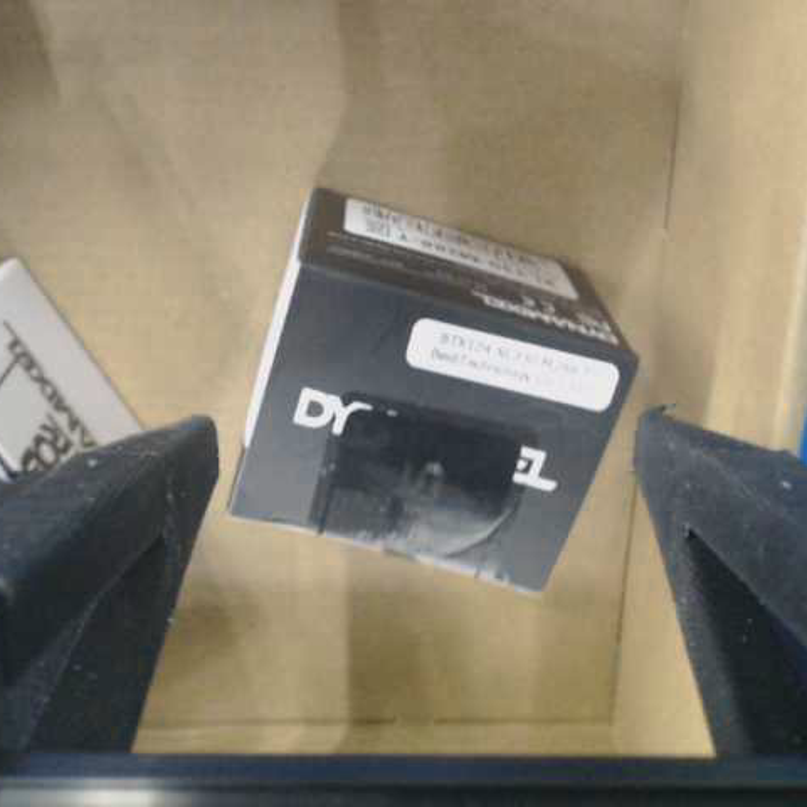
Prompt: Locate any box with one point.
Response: [434, 411]

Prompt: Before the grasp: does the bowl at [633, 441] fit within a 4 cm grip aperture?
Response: I don't see any bowl in this image.

